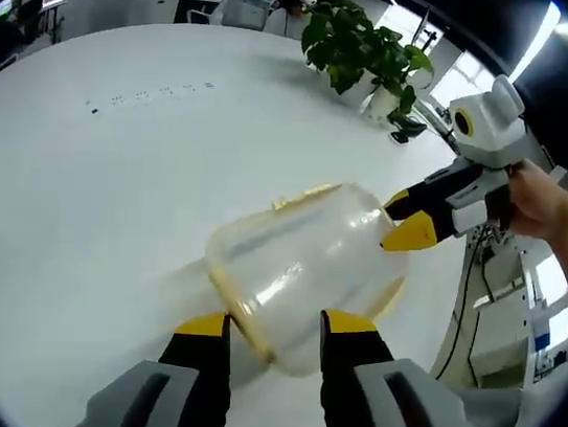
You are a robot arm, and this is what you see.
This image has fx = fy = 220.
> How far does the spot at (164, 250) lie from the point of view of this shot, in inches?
Approximately 6.9 inches
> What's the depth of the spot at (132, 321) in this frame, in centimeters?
Approximately 13.2 centimeters
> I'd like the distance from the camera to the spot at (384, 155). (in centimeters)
Approximately 44.9 centimeters
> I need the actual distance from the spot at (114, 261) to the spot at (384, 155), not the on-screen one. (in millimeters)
Approximately 509 millimeters
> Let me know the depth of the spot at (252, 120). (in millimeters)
Approximately 321 millimeters
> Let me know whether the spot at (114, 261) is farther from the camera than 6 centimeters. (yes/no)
Yes
